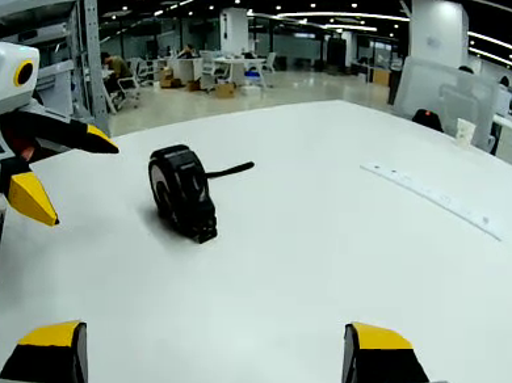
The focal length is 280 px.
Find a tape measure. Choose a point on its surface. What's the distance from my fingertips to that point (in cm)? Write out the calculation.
Where the fingertips would meet: at (225, 316), depth ≈ 12.5 cm
Tape measure: at (184, 192), depth ≈ 28.5 cm
Forward = object depth − fingertip depth = 28.5 − 12.5 = 16.0 cm
Right of the fingertips ≈ -3.8 cm
Down from the fingertips ≈ -6.0 cm
Distance = √(forward² + right² + down²) = √(16.0² + (-3.8)² + (-6.0)²) = 17.5 cm
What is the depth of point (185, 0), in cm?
504.5
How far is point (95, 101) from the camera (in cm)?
99.9
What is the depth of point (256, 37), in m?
5.27
